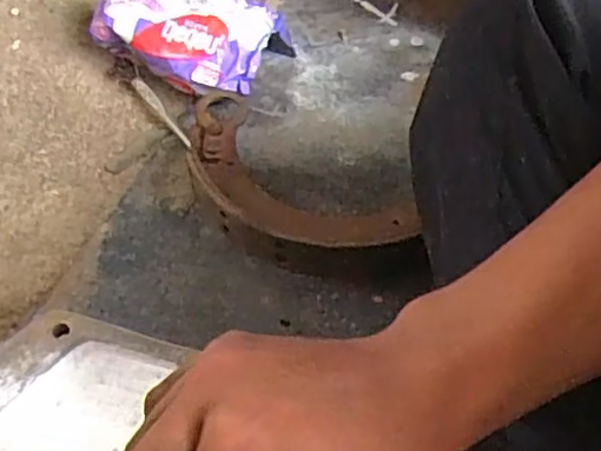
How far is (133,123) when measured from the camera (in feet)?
2.009

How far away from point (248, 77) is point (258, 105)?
0.030m

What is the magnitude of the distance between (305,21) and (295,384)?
1.672 feet

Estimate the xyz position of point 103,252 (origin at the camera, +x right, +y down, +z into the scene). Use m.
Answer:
(-0.148, 0.020, 0.535)

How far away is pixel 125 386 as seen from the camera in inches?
14.92

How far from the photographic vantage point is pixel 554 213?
0.294m

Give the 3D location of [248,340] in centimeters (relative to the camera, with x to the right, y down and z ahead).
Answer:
(-2.0, 4.3, 26.6)

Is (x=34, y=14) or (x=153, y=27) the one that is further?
(x=34, y=14)

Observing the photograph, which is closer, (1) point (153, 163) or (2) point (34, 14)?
(1) point (153, 163)

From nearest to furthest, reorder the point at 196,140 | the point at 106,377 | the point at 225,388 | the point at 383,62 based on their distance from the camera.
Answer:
the point at 225,388 → the point at 106,377 → the point at 196,140 → the point at 383,62

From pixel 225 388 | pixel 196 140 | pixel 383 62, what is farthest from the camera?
pixel 383 62

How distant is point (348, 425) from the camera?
0.241 metres

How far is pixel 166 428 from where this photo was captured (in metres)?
0.242

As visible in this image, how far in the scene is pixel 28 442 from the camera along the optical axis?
0.359m

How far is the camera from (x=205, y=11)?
0.603 m

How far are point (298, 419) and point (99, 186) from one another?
0.385 metres

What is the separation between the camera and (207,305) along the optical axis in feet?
1.654

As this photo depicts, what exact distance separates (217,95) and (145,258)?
0.509 ft

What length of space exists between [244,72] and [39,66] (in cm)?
19.9

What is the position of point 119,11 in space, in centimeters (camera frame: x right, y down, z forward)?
(-15.6, -18.6, 61.4)

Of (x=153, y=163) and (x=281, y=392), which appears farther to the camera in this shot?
(x=153, y=163)

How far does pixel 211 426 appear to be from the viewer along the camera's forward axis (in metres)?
0.230

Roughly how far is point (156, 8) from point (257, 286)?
269 millimetres
